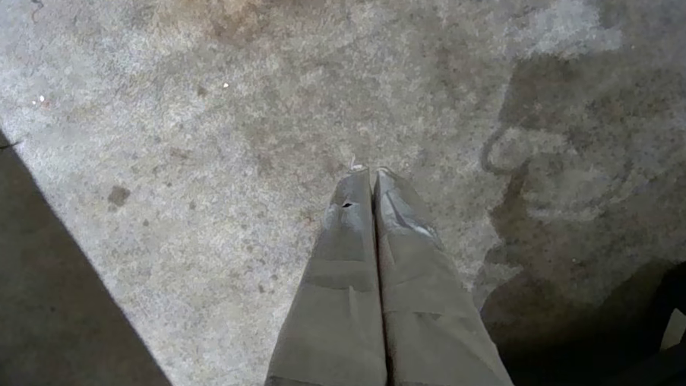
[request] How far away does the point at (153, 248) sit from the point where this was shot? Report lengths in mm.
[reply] 483 mm
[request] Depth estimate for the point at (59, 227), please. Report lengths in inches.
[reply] 18.9 in
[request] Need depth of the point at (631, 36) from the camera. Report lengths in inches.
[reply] 16.4 in
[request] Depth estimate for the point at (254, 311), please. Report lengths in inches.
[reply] 19.7 in
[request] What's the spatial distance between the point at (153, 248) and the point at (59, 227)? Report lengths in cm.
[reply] 9.8 cm
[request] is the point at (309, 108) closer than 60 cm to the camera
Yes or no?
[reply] Yes
